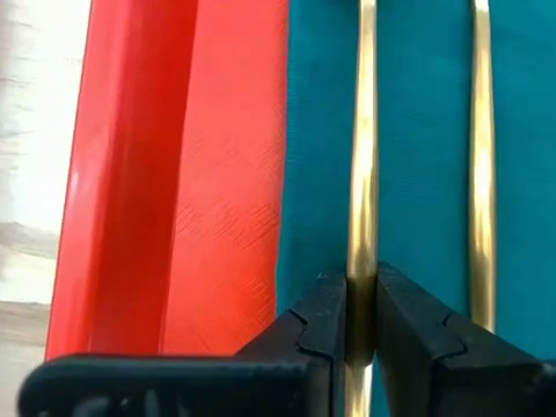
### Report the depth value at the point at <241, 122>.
0.123 m from the camera.

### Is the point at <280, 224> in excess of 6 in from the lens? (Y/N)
N

